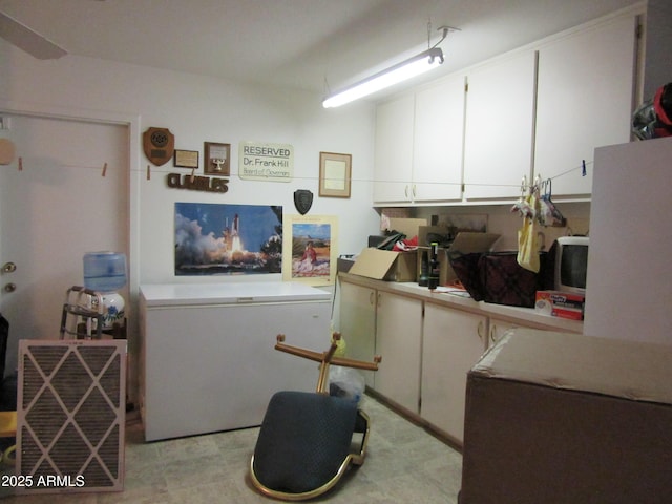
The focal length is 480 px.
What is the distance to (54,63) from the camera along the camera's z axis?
3057 millimetres

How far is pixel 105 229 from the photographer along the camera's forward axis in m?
3.31

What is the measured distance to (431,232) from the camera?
3291 millimetres

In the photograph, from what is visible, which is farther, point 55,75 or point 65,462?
point 55,75

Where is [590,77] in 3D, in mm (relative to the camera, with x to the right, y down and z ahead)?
(1260, -865, 2352)

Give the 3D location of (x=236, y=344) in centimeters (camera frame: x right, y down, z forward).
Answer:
(-62, 58, 297)

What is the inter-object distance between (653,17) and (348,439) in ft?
8.02

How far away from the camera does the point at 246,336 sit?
118 inches

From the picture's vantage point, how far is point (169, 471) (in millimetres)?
2502

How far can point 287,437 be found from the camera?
238 cm

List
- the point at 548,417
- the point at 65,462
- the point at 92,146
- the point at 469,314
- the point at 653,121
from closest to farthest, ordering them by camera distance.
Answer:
1. the point at 548,417
2. the point at 653,121
3. the point at 65,462
4. the point at 469,314
5. the point at 92,146

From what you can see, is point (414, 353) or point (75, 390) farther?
point (414, 353)

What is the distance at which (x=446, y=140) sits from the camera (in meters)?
3.25

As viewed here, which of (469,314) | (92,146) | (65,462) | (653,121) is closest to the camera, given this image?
(653,121)

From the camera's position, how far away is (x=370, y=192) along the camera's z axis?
4.15 meters

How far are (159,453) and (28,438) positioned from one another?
27.1 inches

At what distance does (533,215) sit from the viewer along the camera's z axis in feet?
7.80

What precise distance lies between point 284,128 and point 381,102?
87 centimetres

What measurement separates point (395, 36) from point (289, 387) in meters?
2.23

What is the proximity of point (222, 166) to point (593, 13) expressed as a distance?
8.19 feet

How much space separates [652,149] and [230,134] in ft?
9.05

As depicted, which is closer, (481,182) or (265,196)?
(481,182)

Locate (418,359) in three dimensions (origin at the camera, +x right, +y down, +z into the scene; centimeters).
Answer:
(54, 71, 312)
